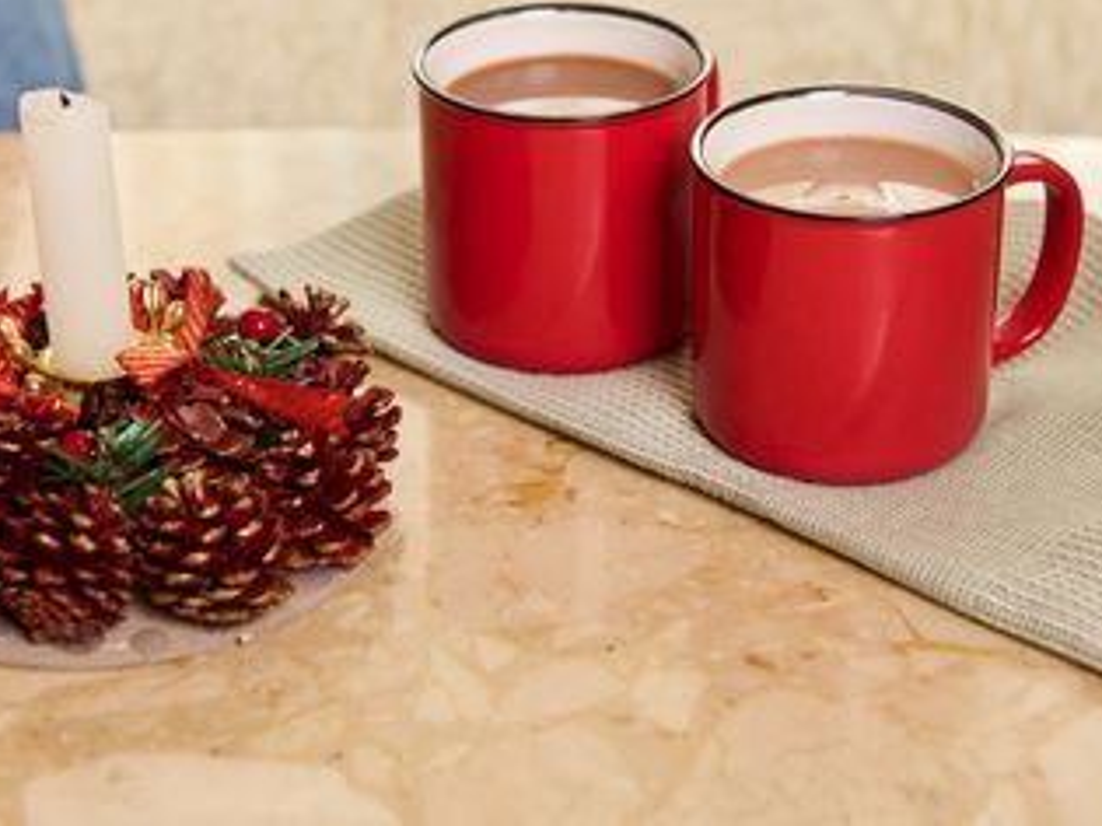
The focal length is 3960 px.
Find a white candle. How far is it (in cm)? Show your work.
Pixel: (78, 229)
Opposite edges: (61, 92), (96, 376)
Span in the image = √((96 - 61)² + (376 - 92)²) = 286 px
True span ≈ 7.4 cm
Depth = focal length × true span / span in the image = 3960 × 7.4 / 286 = 102.5 cm
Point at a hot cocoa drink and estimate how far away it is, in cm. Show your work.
Pixel: (851, 176)
Opposite edges: (722, 173), (988, 176)
Span in the image = √((988 - 722)² + (176 - 173)²) = 266 px
True span ≈ 7.4 cm
Depth = focal length × true span / span in the image = 3960 × 7.4 / 266 = 110.2 cm
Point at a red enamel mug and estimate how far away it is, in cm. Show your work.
Pixel: (858, 281)
Opposite edges: (785, 474), (928, 96)
Span in the image = √((928 - 785)² + (474 - 96)²) = 404 px
True span ≈ 10.9 cm
Depth = focal length × true span / span in the image = 3960 × 10.9 / 404 = 106.8 cm
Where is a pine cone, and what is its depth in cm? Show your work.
Pixel: (211, 547)
Opposite edges: (180, 477), (239, 621)
Span in the image = √((239 - 180)² + (621 - 477)²) = 156 px
True span ≈ 4.0 cm
Depth = focal length × true span / span in the image = 3960 × 4.0 / 156 = 101.5 cm
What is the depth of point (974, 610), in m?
1.024
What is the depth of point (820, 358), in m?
1.060
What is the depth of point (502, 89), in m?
1.171
